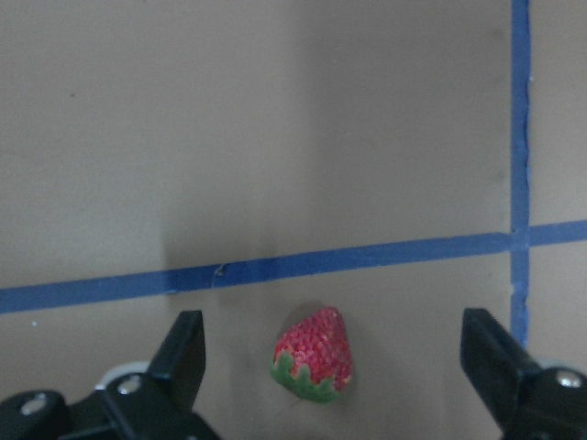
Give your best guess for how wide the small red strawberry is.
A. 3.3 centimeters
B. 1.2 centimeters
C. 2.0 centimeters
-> A
